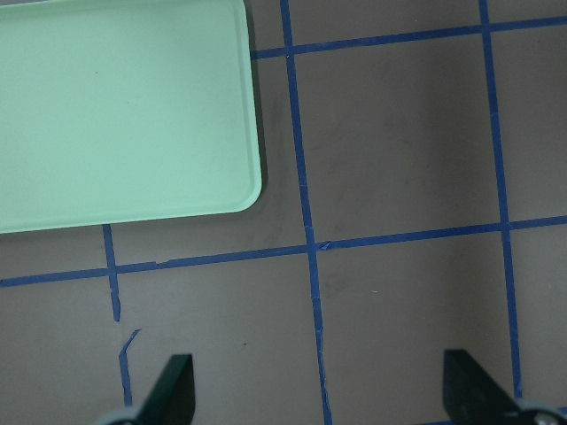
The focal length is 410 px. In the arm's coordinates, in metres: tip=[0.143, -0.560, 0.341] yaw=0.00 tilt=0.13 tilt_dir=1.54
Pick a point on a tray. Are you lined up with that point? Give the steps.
Tray: pixel (128, 117)
Where the gripper would land: (297, 268)
Gap right in the image ≈ -0.199 m
Gap up in the image ≈ 0.186 m
Image right, in the arm's axes = (cos(yaw), sin(yaw)) = (cos(0.00), sin(0.00)) = (1.000, 0.000)
Image up, in the arm's axes = (-sin(yaw), cos(yaw)) = (0.000, 1.000)
Move = gap right × image right + gap up × image up = -0.199 × (1.000, 0.000) + 0.186 × (0.000, 1.000) = (-0.199, 0.186) m
New position = tip + move = (0.143, -0.560) + (-0.199, 0.186) = (-0.056, -0.374) m
Length of the move = √((-0.199)² + 0.186²) = 0.272 m
Lined up (within 0.02 m)? 0.272 ≥ 0.02, so no
